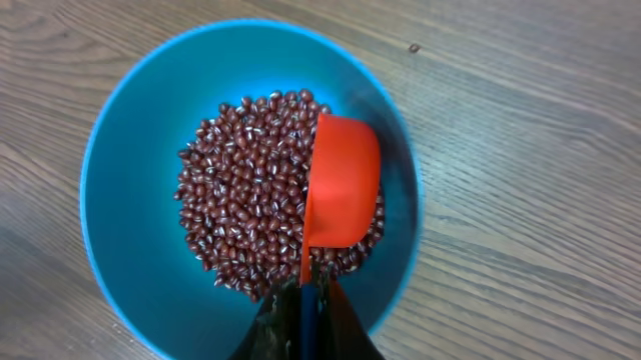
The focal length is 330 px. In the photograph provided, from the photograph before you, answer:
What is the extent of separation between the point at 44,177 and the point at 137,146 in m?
0.181

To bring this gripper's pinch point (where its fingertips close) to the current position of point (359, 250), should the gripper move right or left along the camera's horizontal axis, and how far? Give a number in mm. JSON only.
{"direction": "right", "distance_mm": 24}

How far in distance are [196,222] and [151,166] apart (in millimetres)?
44

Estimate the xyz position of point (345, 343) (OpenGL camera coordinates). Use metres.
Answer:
(0.005, -0.031, -0.060)

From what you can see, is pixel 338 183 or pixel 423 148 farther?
pixel 423 148

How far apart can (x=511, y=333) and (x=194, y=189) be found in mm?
232

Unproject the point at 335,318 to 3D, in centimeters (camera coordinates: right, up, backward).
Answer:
(0.4, -3.0, -7.0)

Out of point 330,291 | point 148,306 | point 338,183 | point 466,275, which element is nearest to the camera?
point 330,291

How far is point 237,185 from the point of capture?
0.646 ft

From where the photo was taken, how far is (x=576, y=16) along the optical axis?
0.213 metres

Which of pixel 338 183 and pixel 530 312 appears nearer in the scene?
pixel 338 183

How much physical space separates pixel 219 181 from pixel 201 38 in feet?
0.268

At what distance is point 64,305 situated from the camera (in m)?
0.287

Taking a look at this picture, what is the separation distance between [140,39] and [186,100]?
0.438ft

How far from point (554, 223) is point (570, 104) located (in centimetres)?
8.0

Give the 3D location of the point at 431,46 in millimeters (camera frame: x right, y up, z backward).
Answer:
(81, 94, -230)

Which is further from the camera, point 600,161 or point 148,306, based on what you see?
point 600,161

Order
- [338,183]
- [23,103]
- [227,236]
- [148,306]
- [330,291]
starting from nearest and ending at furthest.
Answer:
[330,291] < [338,183] < [148,306] < [227,236] < [23,103]

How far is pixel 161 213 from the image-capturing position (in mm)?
205

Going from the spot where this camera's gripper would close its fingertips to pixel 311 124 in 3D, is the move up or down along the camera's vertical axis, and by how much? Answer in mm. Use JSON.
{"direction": "up", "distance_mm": 67}

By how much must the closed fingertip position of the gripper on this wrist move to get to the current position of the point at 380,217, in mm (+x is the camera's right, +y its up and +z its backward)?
(35, 13, -88)

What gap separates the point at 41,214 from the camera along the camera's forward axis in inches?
11.52

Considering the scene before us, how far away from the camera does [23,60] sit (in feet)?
0.975

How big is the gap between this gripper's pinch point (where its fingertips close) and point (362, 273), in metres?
0.093

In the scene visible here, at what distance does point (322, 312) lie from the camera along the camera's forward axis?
80 millimetres

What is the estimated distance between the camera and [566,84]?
0.701 ft

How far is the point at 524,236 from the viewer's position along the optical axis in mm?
218
